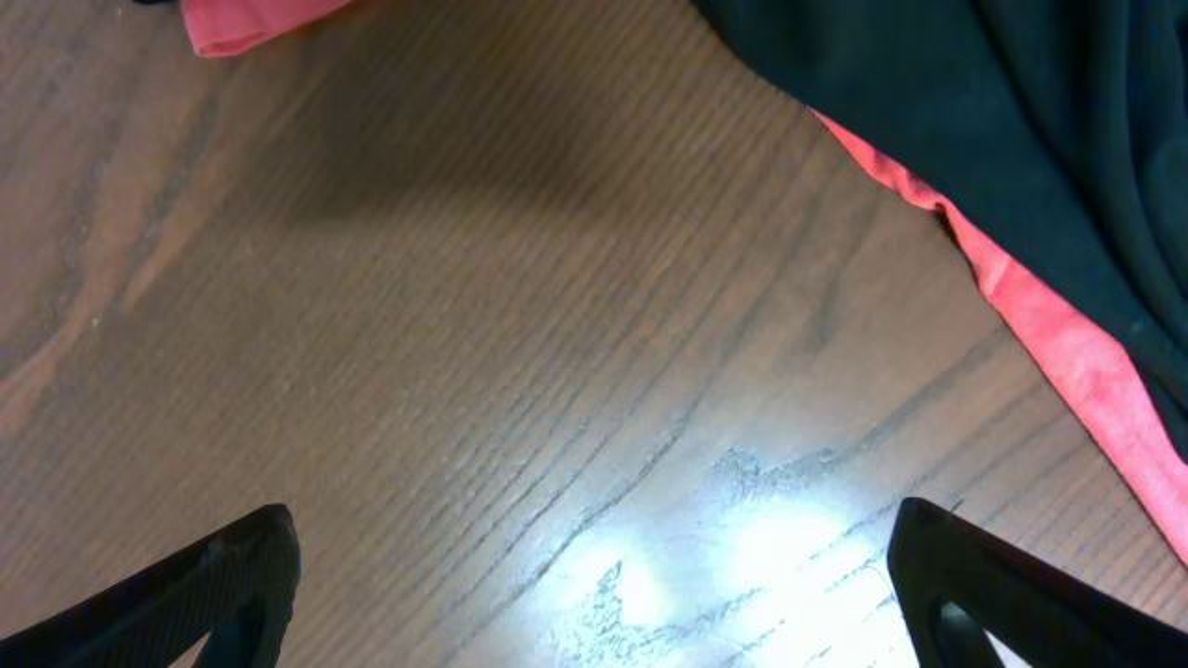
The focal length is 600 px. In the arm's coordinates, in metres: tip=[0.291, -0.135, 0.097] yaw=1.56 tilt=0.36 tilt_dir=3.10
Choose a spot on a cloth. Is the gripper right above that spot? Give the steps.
Cloth: pixel (1016, 99)
Going straight down, the gripper lands at: (585, 413)
Gap right in the picture ≈ 0.130 m
Gap up in the picture ≈ 0.100 m
Picture right, in the arm's axes = (cos(yaw), sin(yaw)) = (cos(1.56), sin(1.56)) = (0.011, 1.000)
Picture up, in the arm's axes = (-sin(yaw), cos(yaw)) = (-1.000, 0.011)
Move = gap right * picture right + gap up * picture up = 0.130 * (0.011, 1.000) + 0.100 * (-1.000, 0.011) = (-0.099, 0.131) m
Goal = tip + move = (0.291, -0.135) + (-0.099, 0.131) = (0.192, -0.004) m
Length of the move = sqrt((-0.099)^2 + 0.131^2) = 0.164 m
Lined up (within 0.02 m)? 0.164 >= 0.02, so no
